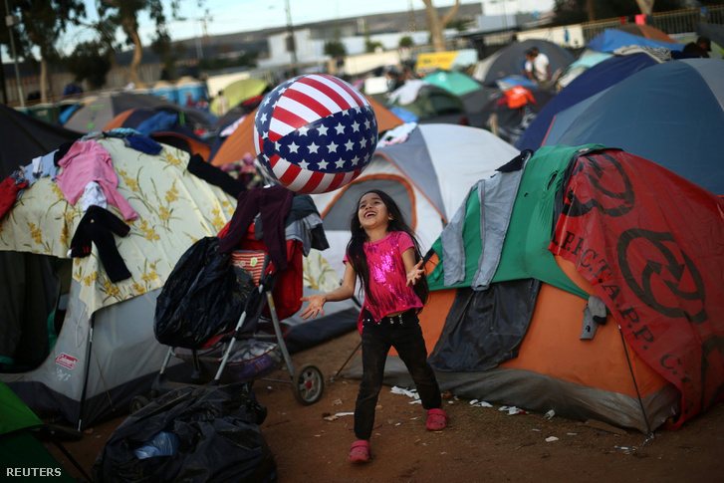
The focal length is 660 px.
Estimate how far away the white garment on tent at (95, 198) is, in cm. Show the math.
Edge pixels: (97, 182), (83, 212)
Physical size ≈ 26.9 cm
Size in pixels = √((97 - 83)² + (212 - 182)²) = 33 px
Depth = focal length × physical size / size in pixels = 660 × 26.9 / 33 = 538.0 cm
